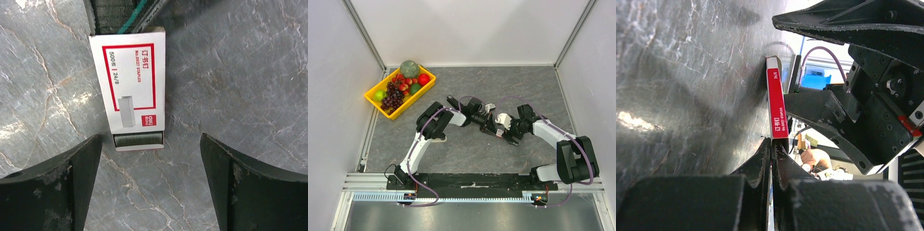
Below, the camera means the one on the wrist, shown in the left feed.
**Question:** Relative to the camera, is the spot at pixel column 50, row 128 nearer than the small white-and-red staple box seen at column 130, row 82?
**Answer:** no

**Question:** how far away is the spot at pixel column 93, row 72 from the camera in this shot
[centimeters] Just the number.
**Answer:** 13.4

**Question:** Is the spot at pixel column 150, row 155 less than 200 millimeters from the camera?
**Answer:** yes

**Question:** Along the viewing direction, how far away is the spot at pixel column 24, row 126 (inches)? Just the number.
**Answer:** 5.7

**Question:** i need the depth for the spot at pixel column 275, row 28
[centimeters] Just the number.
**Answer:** 12.9

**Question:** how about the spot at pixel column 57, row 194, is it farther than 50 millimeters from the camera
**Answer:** yes

